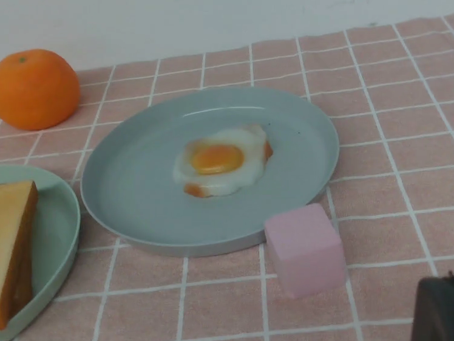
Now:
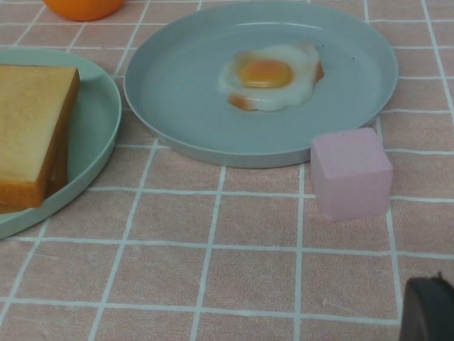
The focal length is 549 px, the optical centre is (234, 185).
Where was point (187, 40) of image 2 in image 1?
[140, 136]
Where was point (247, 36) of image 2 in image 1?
[197, 124]
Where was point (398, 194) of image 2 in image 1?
[355, 262]
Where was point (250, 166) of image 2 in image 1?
[211, 254]
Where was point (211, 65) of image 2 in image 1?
[165, 157]
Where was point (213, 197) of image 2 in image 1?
[178, 290]
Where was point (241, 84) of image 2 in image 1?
[195, 172]
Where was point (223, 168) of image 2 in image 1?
[185, 258]
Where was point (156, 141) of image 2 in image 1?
[118, 240]
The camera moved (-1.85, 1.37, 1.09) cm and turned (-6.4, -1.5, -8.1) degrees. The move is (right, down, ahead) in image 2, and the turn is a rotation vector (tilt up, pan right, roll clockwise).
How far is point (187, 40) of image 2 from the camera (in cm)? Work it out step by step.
In image 1: (140, 136)
Lens distortion: small
With the camera's turn undone = (140, 136) rotated by (6.4, 1.5, 8.1) degrees = (165, 62)
Parallax in x = 165 - 187 = -22 px
Pixels from centre = 165 - 234 = -69 px
Depth = (focal length * move right - pixels from centre * move ahead) / parallax = (549 * (-1.85) - (-69) * 1.09) / (-22) = (-1015.65 - (-75.21)) / (-22) = -940.44 / (-22) = 42.7 cm
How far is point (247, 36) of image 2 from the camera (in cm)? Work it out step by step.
In image 1: (197, 124)
Lens distortion: small
With the camera's turn undone = (197, 124) rotated by (6.4, 1.5, 8.1) degrees = (224, 57)
Parallax in x = 224 - 247 = -23 px
Pixels from centre = 224 - 234 = -10 px
Depth = (focal length * move right - pixels from centre * move ahead) / parallax = (549 * (-1.85) - (-10) * 1.09) / (-23) = (-1015.65 - (-10.9)) / (-23) = -1004.75 / (-23) = 43.7 cm
